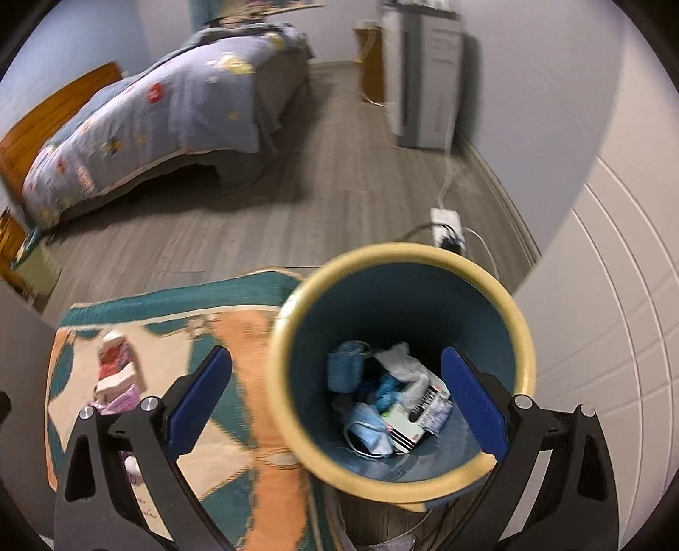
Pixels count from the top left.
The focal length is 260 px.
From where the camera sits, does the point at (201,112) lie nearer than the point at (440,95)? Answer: yes
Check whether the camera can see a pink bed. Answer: no
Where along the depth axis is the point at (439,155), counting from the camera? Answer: 90cm
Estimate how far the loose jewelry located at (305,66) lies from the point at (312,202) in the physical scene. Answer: no loose jewelry in this image
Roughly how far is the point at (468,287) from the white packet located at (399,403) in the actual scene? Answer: 20cm
